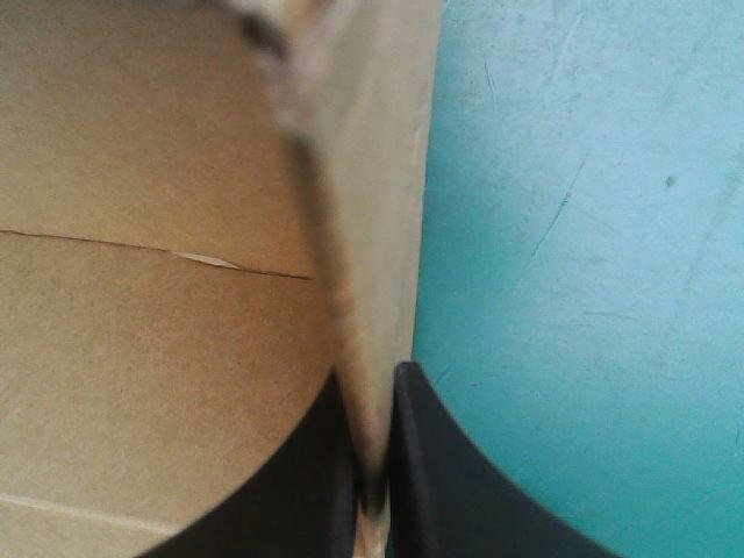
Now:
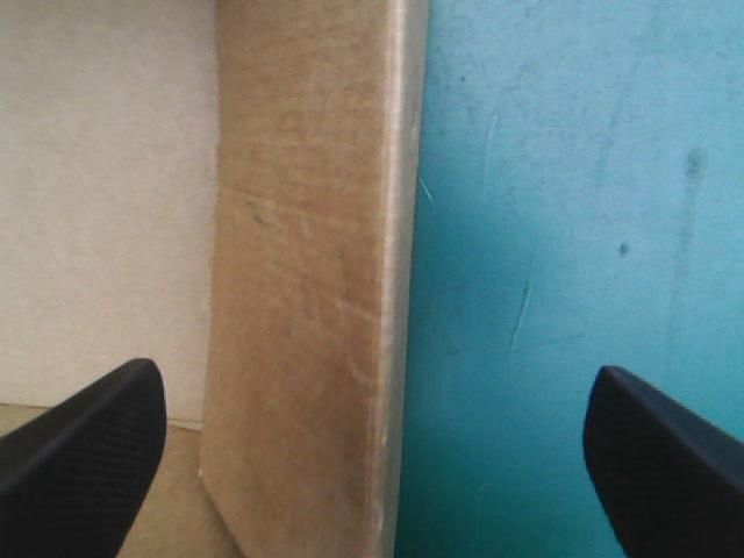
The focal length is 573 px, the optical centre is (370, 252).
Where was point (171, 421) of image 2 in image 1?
[173, 259]
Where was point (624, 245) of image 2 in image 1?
[671, 179]
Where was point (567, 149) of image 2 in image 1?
[645, 65]
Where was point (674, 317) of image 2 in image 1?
[703, 260]
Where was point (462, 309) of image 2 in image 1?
[494, 208]
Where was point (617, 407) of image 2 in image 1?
on the gripper
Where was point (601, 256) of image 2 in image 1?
[648, 183]
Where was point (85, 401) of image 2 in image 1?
on the gripper
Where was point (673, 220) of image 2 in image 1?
[729, 161]
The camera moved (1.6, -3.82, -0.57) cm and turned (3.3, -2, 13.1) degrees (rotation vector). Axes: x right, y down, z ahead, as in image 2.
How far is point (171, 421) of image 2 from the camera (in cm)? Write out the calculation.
Same point in image 1: (173, 259)
Lens distortion: small
Corrected for the turn = (173, 259) rotated by (-3.3, 2, -13.1) degrees = (204, 333)
Parallax in y = 333 - 421 = -88 px
Pixels from centre = 333 - 252 = 81 px
Depth = (focal length * move down - pixels from centre * move ahead) / parallax = (573 * (-3.82) - 81 * (-0.57)) / (-88) = (-2188.86 - (-46.17)) / (-88) = -2142.69 / (-88) = 24.3 cm
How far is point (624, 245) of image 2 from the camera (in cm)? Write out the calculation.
Same point in image 1: (671, 179)
Lens distortion: small
Corrected for the turn = (671, 179) rotated by (-3.3, 2, -13.1) degrees = (673, 142)
Parallax in y = 142 - 245 = -103 px
Pixels from centre = 142 - 252 = -110 px
Depth = (focal length * move down - pixels from centre * move ahead) / parallax = (573 * (-3.82) - (-110) * (-0.57)) / (-103) = (-2188.86 - 62.7) / (-103) = -2251.56 / (-103) = 21.9 cm
